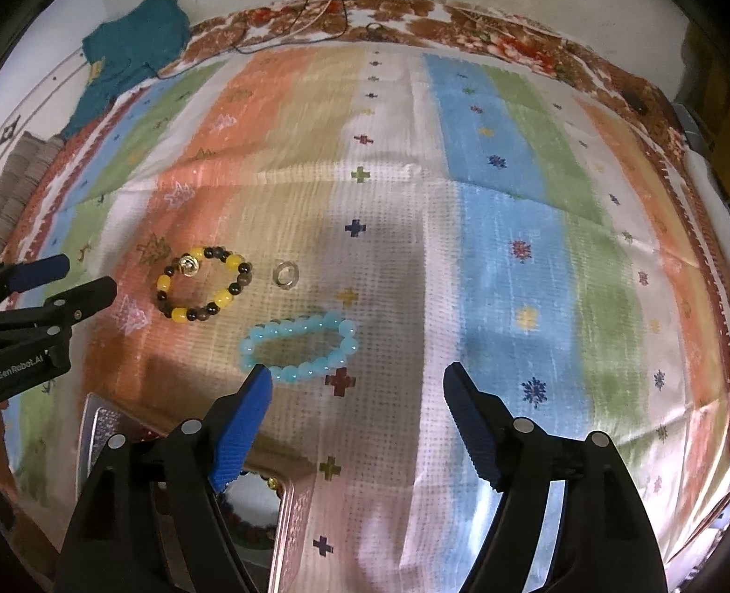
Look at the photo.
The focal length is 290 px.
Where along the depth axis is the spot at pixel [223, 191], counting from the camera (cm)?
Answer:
24.1 centimeters
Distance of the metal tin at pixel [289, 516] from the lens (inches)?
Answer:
3.7 inches
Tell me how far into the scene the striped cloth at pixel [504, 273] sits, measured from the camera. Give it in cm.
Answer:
20.7 centimeters
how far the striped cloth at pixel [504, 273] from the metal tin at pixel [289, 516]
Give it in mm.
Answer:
214 millimeters
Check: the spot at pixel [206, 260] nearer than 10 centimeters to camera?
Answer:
no
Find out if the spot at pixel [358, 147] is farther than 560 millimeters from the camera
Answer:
no
